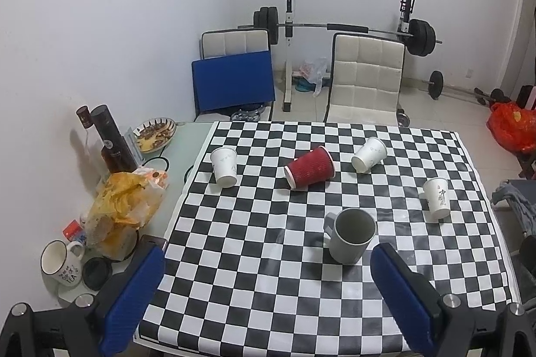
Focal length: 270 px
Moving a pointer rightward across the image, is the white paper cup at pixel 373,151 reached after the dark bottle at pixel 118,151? yes
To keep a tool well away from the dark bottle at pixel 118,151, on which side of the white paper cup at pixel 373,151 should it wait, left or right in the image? right
